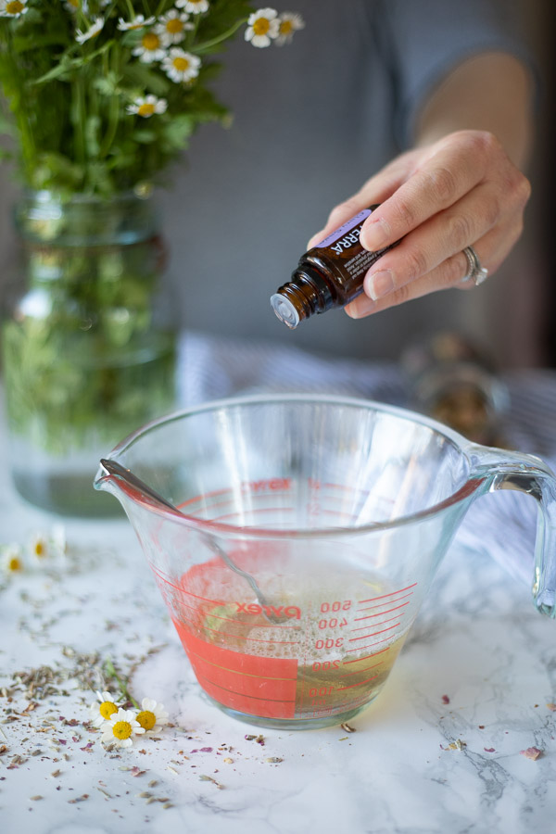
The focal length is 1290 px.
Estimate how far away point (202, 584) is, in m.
0.452
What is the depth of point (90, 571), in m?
0.562
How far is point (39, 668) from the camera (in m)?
0.494
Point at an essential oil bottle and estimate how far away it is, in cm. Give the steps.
Pixel: (327, 273)
Endpoints: (281, 321), (377, 206)
Apparent span = √((377 − 281)² + (321 − 206)²) = 150 px
Physical span ≈ 5.2 cm
Distance = focal length × physical span ÷ apparent span = 1290 × 5.2 ÷ 150 = 44.7 cm
